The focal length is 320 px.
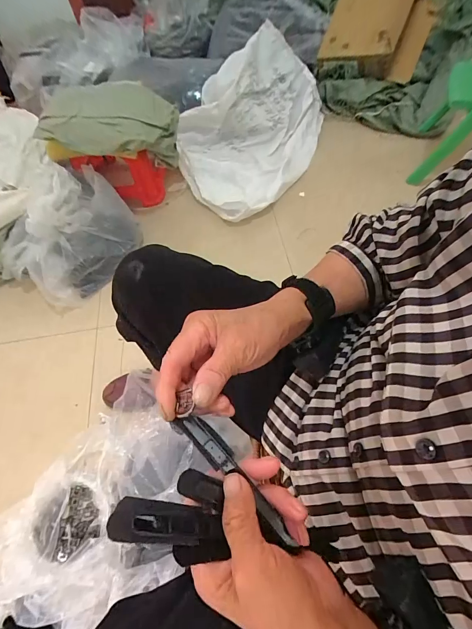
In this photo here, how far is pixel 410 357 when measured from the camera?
231 mm

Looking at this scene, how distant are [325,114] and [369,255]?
4.141 ft

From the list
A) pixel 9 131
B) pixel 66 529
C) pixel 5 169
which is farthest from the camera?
pixel 9 131

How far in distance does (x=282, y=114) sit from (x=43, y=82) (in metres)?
1.192

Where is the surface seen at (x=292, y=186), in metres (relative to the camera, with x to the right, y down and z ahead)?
(0.210, -0.472, 1.180)

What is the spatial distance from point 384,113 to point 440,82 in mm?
309

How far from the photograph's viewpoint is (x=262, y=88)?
1.234 m

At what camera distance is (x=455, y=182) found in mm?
262

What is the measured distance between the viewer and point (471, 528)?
0.565ft

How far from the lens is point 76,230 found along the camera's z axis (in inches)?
38.63

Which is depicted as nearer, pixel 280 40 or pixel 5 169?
pixel 5 169

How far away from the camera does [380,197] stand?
124.1 centimetres

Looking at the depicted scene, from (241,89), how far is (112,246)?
0.774 meters

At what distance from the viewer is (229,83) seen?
116.0 cm

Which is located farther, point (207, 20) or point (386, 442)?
point (207, 20)

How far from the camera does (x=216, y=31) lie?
4.725 ft

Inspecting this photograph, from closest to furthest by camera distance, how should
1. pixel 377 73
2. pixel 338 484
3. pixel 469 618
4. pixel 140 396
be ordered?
pixel 469 618 → pixel 338 484 → pixel 140 396 → pixel 377 73

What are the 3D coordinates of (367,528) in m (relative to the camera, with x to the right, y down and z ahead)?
(0.109, 0.176, 0.263)

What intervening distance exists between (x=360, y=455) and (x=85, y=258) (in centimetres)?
93.2

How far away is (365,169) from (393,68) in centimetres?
47.6

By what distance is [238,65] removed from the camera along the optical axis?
114.2cm

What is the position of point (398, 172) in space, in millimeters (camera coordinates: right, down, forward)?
(624, -544, 1226)

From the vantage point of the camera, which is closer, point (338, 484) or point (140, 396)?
point (338, 484)
